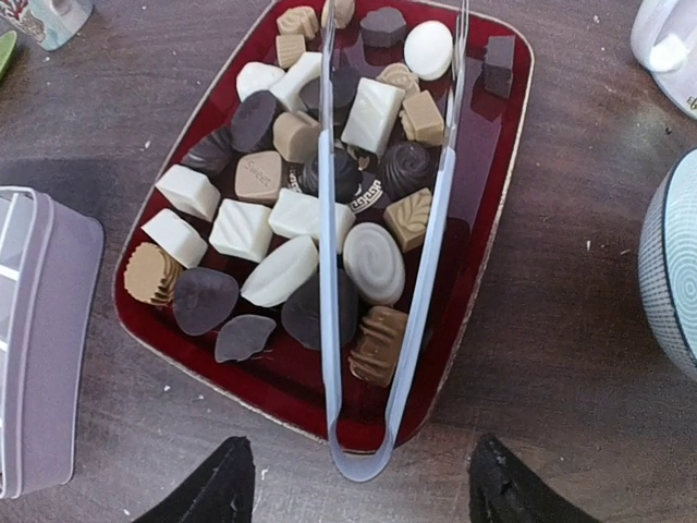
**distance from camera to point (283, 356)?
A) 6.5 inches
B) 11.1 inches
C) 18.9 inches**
A

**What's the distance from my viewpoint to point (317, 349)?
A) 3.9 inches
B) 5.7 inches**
B

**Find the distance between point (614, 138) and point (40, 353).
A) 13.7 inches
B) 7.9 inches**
A

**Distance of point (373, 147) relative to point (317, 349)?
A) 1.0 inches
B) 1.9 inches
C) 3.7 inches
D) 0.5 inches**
C

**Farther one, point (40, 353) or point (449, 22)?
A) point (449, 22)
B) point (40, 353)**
A

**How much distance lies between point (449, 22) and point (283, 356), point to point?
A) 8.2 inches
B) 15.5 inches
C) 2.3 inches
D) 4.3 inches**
A

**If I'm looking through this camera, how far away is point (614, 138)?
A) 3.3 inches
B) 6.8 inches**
B

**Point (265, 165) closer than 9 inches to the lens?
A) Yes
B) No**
A

